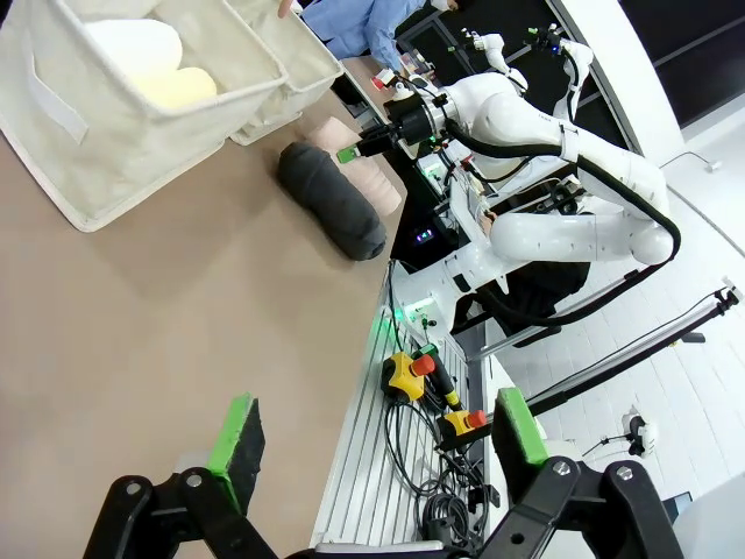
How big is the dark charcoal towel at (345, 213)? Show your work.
Actual size ≈ 21.4 cm
Endpoints: (285, 148), (381, 252)
Size in pixels = √((381 − 285)² + (252 − 148)²) = 142 px
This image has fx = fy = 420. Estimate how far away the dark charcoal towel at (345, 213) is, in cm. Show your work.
Depth = focal length × actual size / size in pixels = 420 × 21.4 / 142 = 63.3 cm
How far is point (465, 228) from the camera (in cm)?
218.3
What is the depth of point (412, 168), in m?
2.02
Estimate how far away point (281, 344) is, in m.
0.45
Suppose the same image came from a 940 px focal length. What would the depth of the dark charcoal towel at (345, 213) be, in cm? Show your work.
Depth = focal length × actual size / size in pixels = 940 × 21.4 / 142 = 141.7 cm
